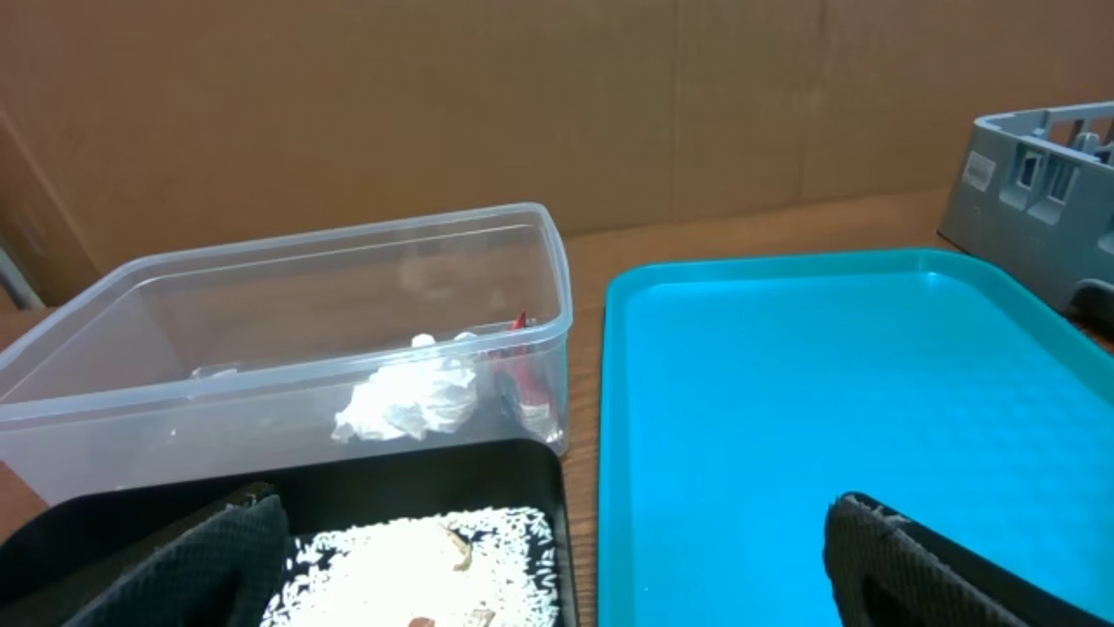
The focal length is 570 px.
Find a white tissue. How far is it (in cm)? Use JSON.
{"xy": [415, 399], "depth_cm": 28.4}
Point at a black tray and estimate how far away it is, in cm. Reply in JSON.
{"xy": [369, 490], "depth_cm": 28.9}
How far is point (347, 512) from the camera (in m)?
0.294
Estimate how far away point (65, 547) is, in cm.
28.0
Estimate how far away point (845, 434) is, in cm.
32.3
